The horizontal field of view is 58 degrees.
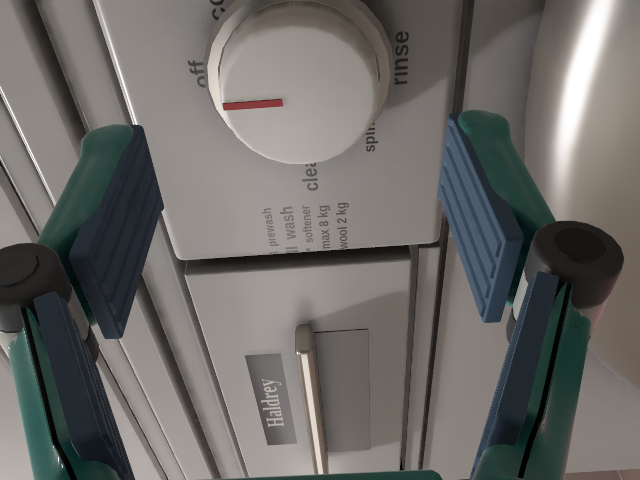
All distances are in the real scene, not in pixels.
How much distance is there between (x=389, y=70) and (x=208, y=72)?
0.053 meters

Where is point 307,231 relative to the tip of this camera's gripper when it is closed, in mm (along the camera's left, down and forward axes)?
(0, 10, 91)

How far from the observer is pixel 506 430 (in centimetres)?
7.8

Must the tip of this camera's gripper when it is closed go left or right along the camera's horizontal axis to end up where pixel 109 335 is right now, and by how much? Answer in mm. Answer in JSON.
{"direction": "left", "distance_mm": 37}

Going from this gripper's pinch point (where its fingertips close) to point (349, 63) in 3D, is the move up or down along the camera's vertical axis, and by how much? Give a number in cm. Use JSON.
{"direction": "up", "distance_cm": 3.4}

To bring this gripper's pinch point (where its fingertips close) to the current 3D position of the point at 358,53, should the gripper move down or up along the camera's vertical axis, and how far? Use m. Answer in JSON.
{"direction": "up", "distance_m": 0.036}

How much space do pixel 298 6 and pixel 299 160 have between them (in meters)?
0.044

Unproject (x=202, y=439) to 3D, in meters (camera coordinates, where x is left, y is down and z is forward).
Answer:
(0.070, 0.119, 0.346)

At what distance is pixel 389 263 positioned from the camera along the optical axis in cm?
23.6

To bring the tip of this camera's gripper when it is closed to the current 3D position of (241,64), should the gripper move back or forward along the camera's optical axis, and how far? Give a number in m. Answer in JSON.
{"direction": "forward", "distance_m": 0.021}

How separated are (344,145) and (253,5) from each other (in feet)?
0.153

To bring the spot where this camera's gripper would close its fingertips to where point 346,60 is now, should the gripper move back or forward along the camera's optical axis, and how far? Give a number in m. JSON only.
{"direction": "forward", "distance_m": 0.021}

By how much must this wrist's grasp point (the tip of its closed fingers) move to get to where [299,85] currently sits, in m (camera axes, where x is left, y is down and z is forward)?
(0.001, -0.029, 0.025)

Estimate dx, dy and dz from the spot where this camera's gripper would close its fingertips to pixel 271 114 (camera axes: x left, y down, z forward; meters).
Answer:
(0.009, -0.023, 0.031)

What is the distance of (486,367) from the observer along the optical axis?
0.973ft

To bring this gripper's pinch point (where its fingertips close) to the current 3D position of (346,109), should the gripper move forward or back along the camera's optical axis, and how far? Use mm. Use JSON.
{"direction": "forward", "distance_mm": 31}

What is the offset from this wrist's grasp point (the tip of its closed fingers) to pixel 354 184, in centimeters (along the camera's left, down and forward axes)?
(-1.7, -0.7, 7.6)

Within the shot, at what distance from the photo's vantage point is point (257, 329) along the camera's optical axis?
0.261 metres

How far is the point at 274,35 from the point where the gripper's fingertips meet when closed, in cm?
4.3

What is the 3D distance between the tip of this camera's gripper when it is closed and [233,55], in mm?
45
